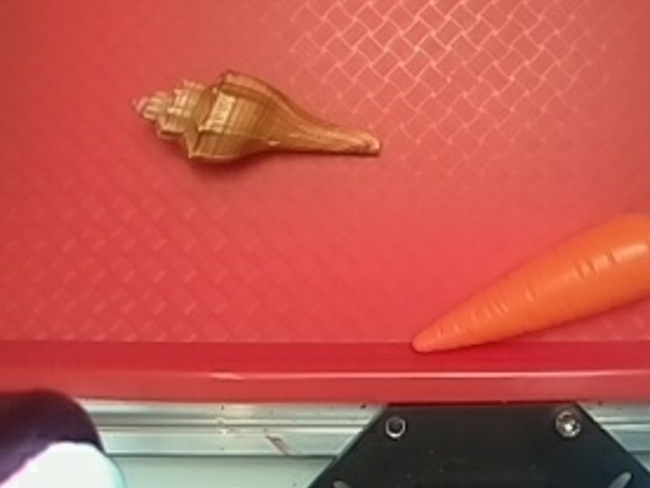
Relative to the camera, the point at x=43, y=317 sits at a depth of three hundred six millimetres.
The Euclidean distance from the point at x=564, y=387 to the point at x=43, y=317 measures one hundred ninety-five millimetres.
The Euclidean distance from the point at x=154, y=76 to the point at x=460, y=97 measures one hundred eighteen millimetres.
